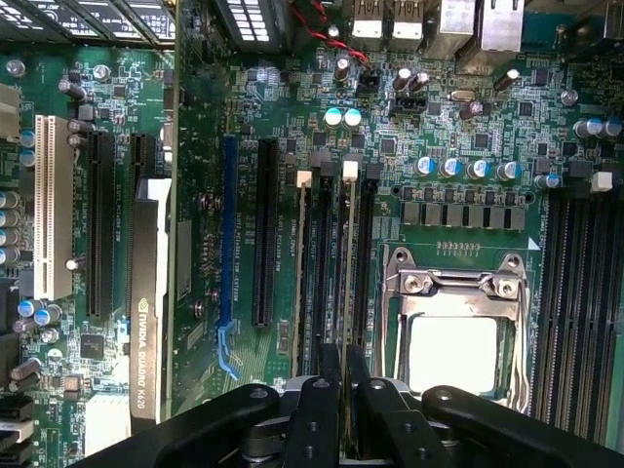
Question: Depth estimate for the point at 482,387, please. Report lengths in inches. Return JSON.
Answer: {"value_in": 7.4}

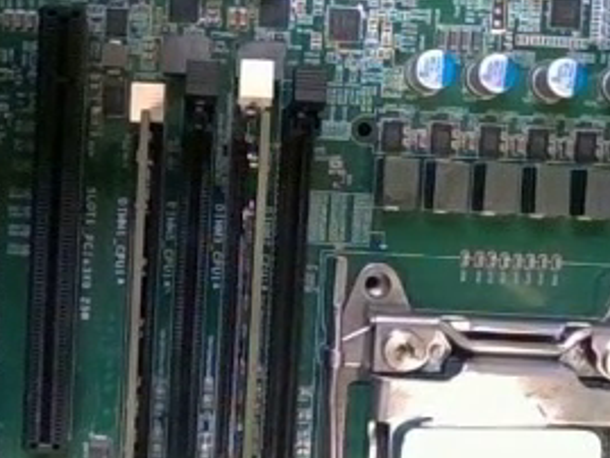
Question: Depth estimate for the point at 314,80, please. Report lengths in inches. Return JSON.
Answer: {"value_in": 6.7}

